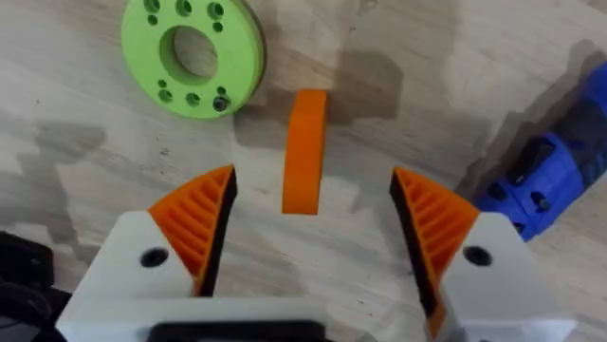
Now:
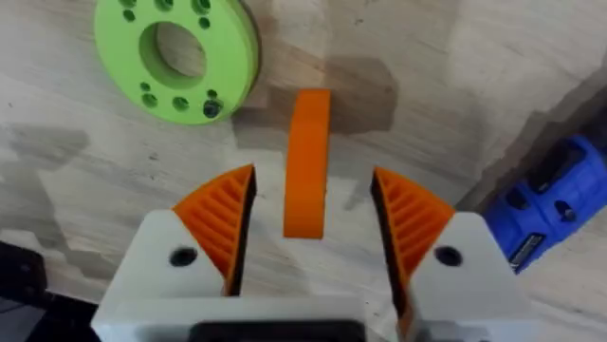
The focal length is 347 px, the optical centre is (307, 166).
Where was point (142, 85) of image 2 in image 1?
[160, 81]
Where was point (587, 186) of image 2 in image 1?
[558, 178]
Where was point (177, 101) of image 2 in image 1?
[190, 97]
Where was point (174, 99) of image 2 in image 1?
[188, 95]
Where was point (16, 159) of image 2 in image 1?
[37, 152]
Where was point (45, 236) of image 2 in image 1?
[57, 230]
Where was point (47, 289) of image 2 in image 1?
[53, 285]
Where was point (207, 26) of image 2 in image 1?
[220, 29]
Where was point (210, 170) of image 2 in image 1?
[215, 165]
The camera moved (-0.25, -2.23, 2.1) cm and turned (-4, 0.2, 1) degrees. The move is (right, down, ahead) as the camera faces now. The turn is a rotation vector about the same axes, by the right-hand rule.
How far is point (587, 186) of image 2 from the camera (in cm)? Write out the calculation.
Match in image 1: (558, 178)
Lens distortion: small
Corrected for the turn = (558, 178) rotated by (4, -0.2, -1) degrees = (556, 149)
Disparity in y = 149 - 186 = -37 px
Pixels from centre = 149 - 166 = -17 px
Depth = (focal length · move down - pixels from centre · move ahead) / disparity = (347 · (-2.23) - (-17) · 2.1) / (-37) = (-773.81 - (-35.7)) / (-37) = -738.11 / (-37) = 19.9 cm
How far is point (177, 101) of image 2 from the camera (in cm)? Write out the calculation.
Match in image 1: (190, 97)
Lens distortion: small
Corrected for the turn = (190, 97) rotated by (4, -0.2, -1) degrees = (185, 73)
Disparity in y = 73 - 101 = -28 px
Pixels from centre = 73 - 166 = -93 px
Depth = (focal length · move down - pixels from centre · move ahead) / disparity = (347 · (-2.23) - (-93) · 2.1) / (-28) = (-773.81 - (-195.3)) / (-28) = -578.51 / (-28) = 20.7 cm
